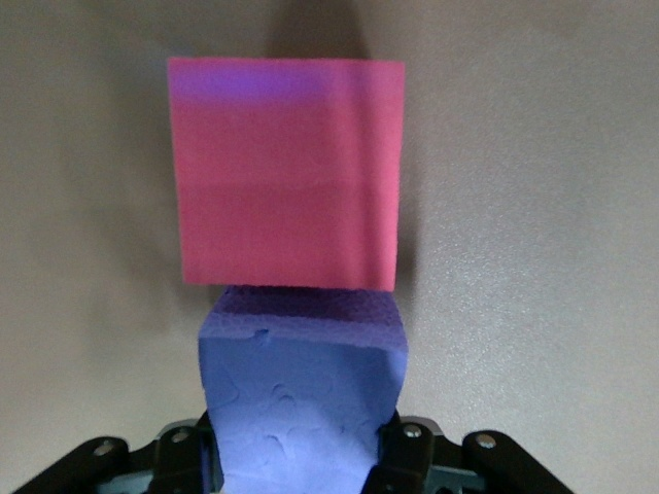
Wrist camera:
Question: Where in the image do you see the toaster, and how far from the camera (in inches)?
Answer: No toaster in view, so I can't say.

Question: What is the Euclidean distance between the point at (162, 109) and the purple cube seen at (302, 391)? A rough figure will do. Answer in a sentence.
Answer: The Euclidean distance from the point at (162, 109) to the purple cube seen at (302, 391) measures 5in.

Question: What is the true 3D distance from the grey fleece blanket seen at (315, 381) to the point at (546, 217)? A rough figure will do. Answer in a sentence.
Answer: This image doesn't seem to have a grey fleece blanket in it.

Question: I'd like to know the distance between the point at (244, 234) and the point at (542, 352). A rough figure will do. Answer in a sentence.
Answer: The vector from the point at (244, 234) to the point at (542, 352) has a length of 6in.

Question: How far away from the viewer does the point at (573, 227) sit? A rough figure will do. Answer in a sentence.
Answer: The point at (573, 227) appears at a camera distance of 6in.

